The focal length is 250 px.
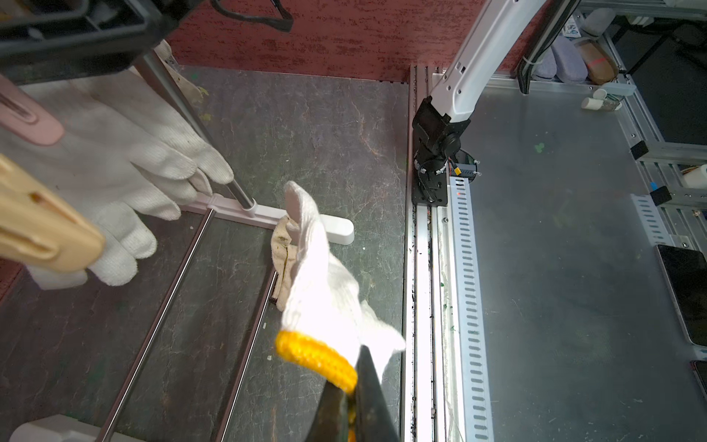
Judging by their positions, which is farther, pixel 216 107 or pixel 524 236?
pixel 216 107

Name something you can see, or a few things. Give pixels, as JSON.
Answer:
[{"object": "glove", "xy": [321, 275]}]

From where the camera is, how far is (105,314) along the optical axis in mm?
433

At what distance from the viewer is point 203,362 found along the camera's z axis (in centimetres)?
40.1

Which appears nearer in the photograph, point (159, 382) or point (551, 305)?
point (159, 382)

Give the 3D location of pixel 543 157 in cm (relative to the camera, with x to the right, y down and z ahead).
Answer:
(43.8, -13.2, 56.3)

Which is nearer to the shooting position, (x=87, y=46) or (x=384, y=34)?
(x=87, y=46)

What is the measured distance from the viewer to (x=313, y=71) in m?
0.748

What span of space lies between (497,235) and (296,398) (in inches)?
17.62

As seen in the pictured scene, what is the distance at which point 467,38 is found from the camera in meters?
0.337

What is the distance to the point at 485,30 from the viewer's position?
1.025 feet

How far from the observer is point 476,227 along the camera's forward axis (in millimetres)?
494

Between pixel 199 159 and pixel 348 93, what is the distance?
50.6cm

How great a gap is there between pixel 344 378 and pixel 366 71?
0.797m

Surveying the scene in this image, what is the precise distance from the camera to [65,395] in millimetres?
384

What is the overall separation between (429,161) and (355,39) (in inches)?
15.62

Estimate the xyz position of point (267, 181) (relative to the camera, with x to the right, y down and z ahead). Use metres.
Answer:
(-0.183, -0.076, 0.544)

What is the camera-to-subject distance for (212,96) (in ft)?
2.138
